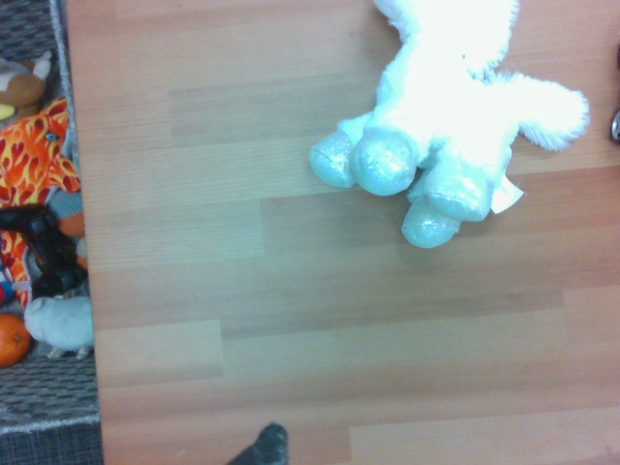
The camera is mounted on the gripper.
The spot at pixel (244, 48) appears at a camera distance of 42.3 cm.
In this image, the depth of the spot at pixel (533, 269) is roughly 41.2 cm.
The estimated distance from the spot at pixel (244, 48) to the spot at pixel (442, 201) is 18.3 cm.
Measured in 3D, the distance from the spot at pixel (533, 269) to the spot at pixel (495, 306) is 3.7 cm.
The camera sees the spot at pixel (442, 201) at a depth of 35.4 cm.
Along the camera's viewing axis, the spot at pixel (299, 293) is 41.7 cm out.
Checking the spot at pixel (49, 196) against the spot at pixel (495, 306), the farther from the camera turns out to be the spot at pixel (49, 196).
